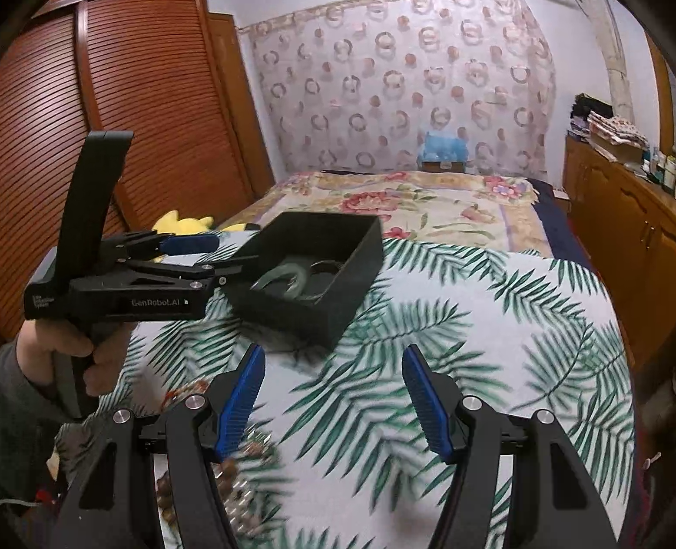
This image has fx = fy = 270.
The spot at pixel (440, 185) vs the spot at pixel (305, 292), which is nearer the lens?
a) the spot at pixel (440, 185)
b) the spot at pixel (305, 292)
b

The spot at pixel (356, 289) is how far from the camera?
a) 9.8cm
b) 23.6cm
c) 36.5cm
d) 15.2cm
b

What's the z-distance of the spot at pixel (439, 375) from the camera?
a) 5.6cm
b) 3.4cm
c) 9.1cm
c

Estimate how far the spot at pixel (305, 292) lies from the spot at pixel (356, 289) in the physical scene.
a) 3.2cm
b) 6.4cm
b

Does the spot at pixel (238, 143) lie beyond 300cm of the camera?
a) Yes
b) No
b

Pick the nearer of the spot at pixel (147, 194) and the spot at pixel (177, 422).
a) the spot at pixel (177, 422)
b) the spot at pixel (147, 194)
a

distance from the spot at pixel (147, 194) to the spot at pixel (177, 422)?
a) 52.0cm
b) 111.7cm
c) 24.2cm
b

